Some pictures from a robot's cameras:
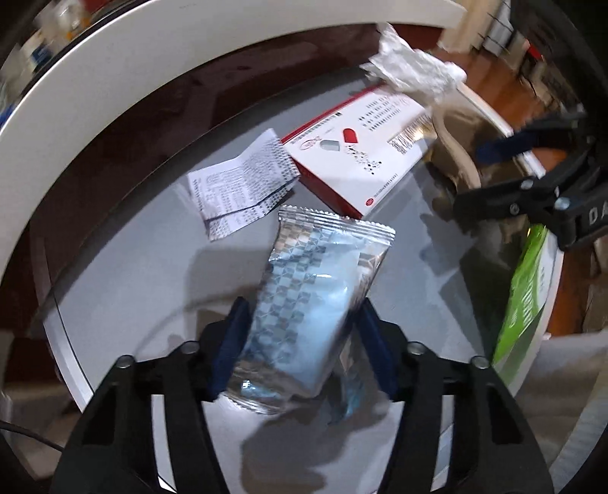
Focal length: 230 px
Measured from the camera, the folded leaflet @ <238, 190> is 13 cm away.
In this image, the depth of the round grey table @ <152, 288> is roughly 12 cm.
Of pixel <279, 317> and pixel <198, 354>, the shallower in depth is pixel <198, 354>.
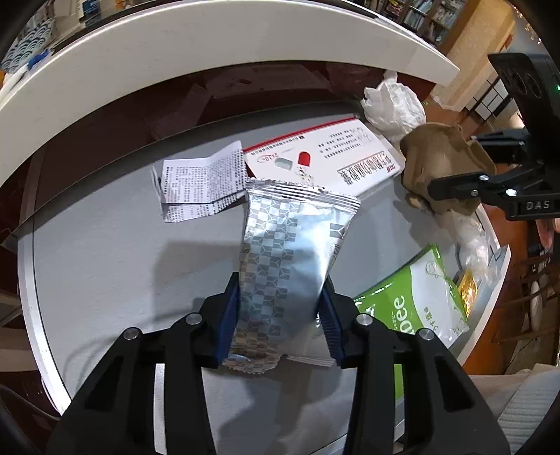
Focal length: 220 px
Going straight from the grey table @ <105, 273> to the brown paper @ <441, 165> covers 29 cm.
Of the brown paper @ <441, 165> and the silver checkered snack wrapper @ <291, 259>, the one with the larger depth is the brown paper.
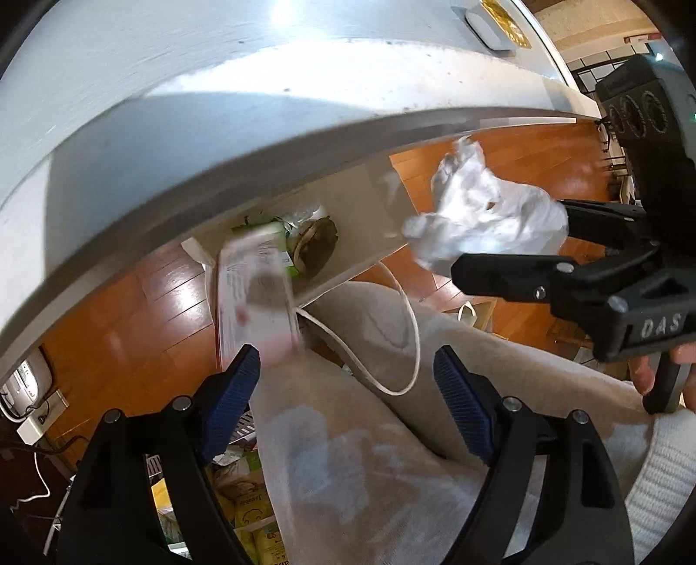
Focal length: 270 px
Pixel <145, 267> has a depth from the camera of 59 cm.
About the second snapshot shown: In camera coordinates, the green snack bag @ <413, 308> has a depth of 14 cm.
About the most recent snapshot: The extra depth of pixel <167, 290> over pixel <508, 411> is 56 cm.
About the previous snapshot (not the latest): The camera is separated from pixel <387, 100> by 17 cm.
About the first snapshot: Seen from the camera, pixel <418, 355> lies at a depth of 7 cm.
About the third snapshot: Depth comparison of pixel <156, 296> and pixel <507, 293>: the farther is pixel <156, 296>.
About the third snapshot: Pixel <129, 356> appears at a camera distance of 58 cm.
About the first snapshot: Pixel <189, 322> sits 12 cm from the camera.
